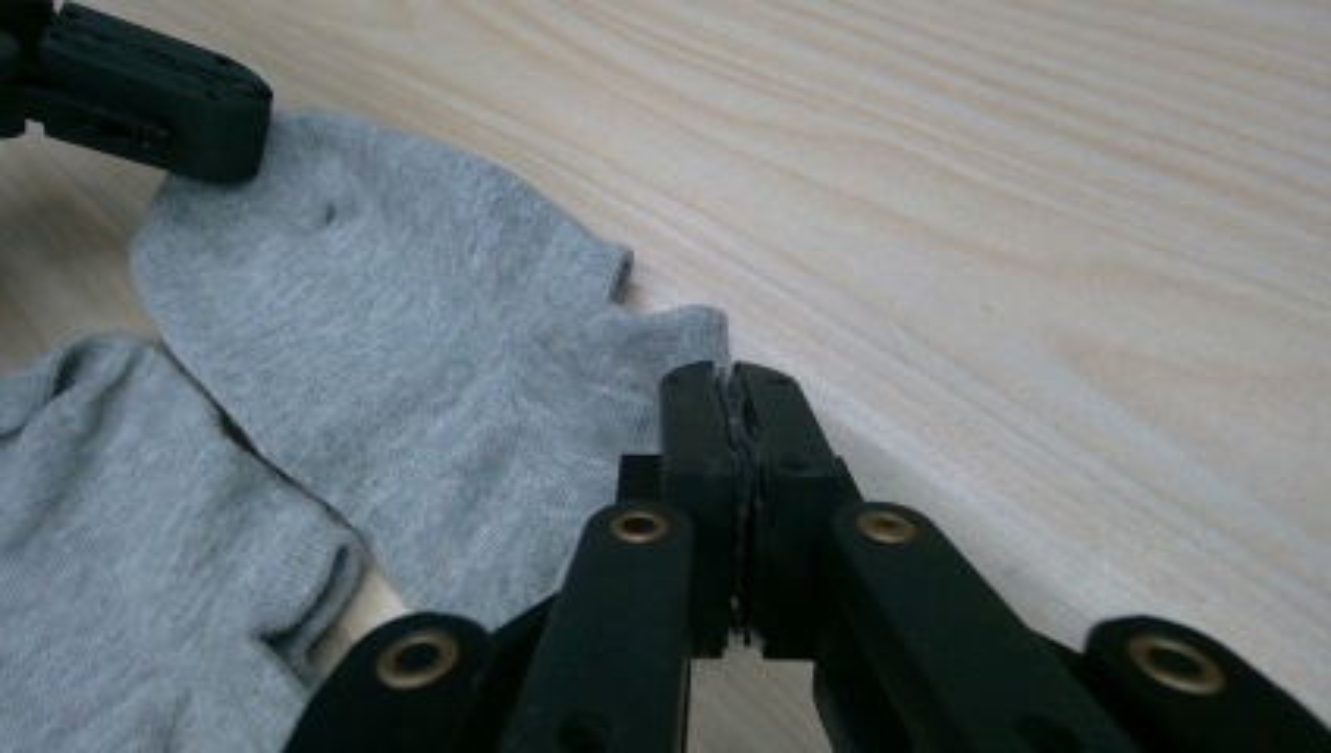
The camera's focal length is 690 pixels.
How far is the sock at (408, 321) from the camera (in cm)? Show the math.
Actual size ~ 7.8 cm
Opposite edges: (295, 476), (514, 178)
Size in pixels = sqrt((514 - 295)**2 + (476 - 178)**2) = 370 px
Depth = focal length * actual size / size in pixels = 690 * 7.8 / 370 = 14.5 cm
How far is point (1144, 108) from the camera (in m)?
0.150
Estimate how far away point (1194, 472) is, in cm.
11.5
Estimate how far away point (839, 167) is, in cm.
15.6
